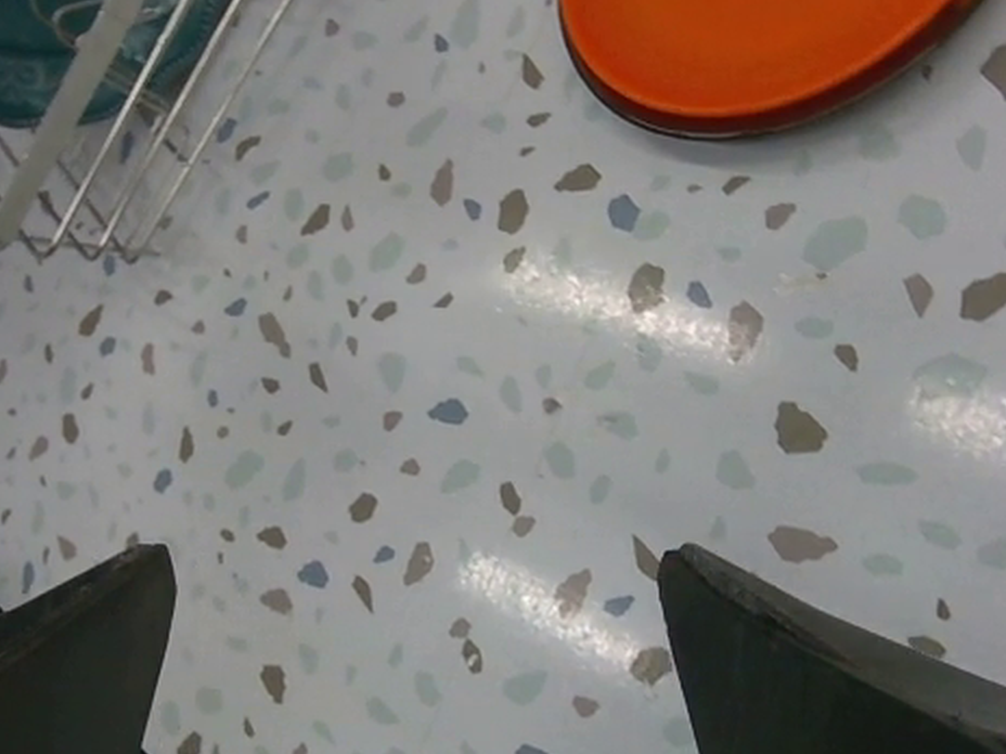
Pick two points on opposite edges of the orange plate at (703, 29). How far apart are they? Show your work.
Physical span: about 12.8 cm
Edges: (564, 31), (946, 31)
Apparent span = 946 - 564 = 382 px
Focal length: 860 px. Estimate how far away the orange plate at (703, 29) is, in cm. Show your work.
Distance from the camera = focal length * physical span / apparent span = 860 * 12.8 / 382 = 28.8 cm
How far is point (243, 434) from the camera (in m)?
0.436
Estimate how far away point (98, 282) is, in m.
0.520
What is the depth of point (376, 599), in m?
0.380
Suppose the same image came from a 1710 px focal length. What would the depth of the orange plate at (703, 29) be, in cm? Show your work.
Distance from the camera = focal length * physical span / apparent span = 1710 * 12.8 / 382 = 57.3 cm
